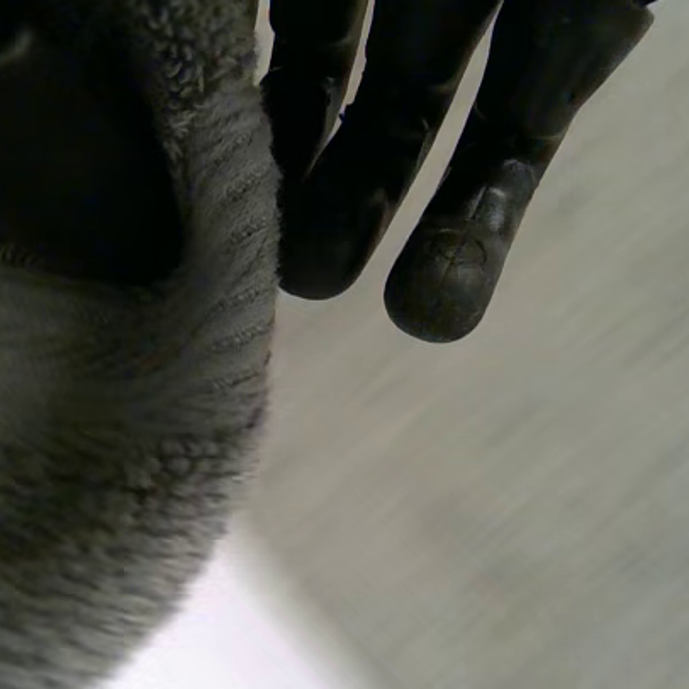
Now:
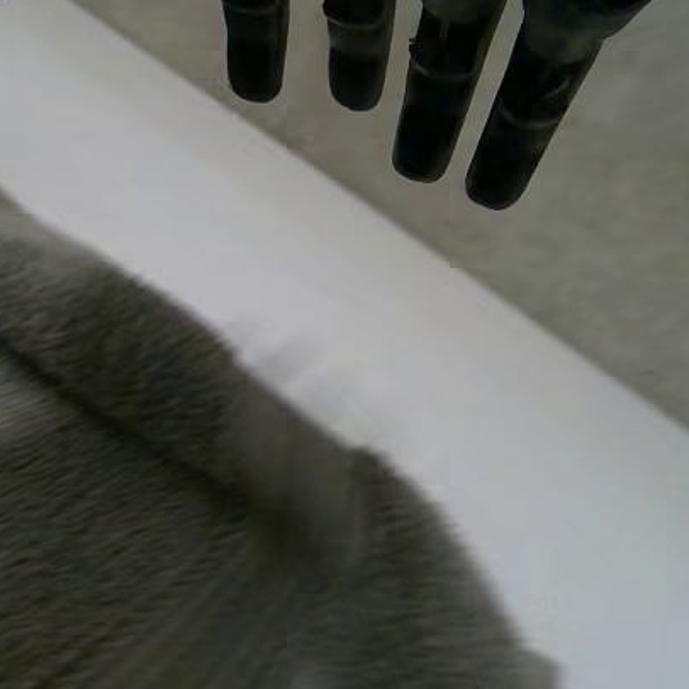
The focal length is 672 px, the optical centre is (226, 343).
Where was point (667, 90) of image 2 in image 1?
[415, 452]
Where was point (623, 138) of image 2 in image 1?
[377, 479]
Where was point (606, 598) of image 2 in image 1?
out of view
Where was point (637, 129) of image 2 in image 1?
[388, 475]
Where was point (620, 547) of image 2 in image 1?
out of view
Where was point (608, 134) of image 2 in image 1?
[366, 472]
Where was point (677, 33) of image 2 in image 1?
[429, 410]
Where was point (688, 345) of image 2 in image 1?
[395, 672]
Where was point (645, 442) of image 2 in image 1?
out of view
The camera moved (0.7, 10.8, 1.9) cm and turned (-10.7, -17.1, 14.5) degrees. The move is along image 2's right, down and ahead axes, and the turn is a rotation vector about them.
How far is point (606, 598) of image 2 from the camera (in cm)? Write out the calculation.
Same point in image 1: out of view, so can't triangulate
Depth by eye ≈ 26.1 cm
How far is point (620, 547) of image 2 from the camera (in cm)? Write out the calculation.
Same point in image 1: out of view, so can't triangulate
Depth by eye ≈ 30.0 cm
